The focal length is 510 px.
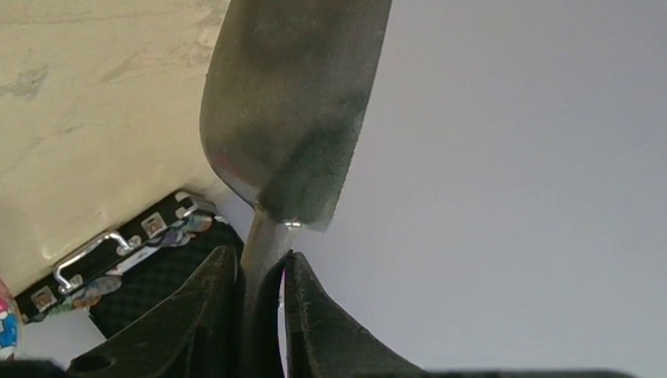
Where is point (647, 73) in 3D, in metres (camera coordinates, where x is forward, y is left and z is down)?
(0.305, -0.179, -0.067)

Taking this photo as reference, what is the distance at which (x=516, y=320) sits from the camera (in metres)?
0.540

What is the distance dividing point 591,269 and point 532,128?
0.127m

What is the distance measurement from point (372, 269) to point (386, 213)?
0.482ft

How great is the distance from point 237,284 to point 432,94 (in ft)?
1.200

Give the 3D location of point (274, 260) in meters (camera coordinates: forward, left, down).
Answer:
(0.113, 0.013, 0.016)

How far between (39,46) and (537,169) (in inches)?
13.82

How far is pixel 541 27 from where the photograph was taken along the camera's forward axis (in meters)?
0.337

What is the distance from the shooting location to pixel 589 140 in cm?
36.0

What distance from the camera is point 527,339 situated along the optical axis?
54.6 cm

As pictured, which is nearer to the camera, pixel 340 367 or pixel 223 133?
pixel 340 367

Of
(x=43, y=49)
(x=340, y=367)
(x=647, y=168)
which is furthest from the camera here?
(x=647, y=168)

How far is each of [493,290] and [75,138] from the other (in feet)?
1.384

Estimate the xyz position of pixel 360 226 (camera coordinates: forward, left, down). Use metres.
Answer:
(0.693, -0.034, 0.050)

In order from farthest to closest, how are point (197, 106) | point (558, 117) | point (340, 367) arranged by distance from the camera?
1. point (197, 106)
2. point (558, 117)
3. point (340, 367)

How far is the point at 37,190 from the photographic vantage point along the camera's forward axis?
0.394 m

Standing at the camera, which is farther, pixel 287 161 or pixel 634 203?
pixel 634 203

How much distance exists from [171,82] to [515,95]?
0.255m

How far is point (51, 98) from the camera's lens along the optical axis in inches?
11.32

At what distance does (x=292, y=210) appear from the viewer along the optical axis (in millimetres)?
114

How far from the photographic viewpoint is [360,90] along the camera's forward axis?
0.366 feet

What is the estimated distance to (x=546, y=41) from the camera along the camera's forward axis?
33.9 centimetres
